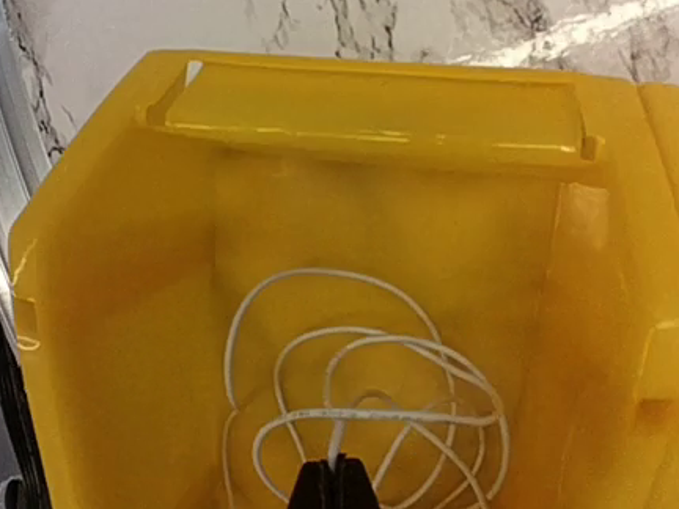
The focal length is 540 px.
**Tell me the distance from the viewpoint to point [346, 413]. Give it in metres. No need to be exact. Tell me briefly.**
From where the picture was taken, point [346, 413] is about 0.16 metres away.

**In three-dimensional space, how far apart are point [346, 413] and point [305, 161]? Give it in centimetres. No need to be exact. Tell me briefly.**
From point [346, 413] to point [305, 161] it is 8 centimetres.

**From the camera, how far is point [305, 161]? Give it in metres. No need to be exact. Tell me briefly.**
Measured from the camera, point [305, 161] is 0.15 metres away.

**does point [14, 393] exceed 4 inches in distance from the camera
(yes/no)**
yes

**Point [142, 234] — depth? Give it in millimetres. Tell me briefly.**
Point [142, 234] is at a depth of 124 millimetres.

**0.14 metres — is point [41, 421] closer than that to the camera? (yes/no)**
yes

